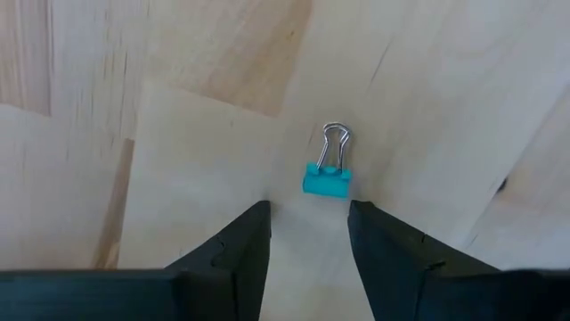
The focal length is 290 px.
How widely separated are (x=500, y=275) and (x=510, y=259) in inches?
4.08

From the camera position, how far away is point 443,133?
0.10 m

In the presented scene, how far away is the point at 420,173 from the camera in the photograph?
0.10 m

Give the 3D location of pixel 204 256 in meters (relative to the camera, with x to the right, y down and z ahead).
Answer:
(-0.018, 0.020, 0.063)

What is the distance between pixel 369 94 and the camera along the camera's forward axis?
0.09m

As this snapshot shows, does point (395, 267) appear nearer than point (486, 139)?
Yes

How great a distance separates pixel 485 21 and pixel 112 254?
0.509 ft

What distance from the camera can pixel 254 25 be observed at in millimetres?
84

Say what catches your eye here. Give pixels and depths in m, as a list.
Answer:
- small teal binder clip (327,172): 0.099 m

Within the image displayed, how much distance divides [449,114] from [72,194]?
136 mm

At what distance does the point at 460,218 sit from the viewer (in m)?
0.11

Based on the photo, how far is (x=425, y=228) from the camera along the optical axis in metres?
0.11

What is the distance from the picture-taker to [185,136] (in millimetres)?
97

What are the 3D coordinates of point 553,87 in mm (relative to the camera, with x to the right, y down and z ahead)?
(86, -24, 92)

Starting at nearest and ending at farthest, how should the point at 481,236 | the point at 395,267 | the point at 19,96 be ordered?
the point at 395,267
the point at 19,96
the point at 481,236

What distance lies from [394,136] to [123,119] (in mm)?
91

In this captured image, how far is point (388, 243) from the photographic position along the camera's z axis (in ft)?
0.24

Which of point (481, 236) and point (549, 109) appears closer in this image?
point (549, 109)
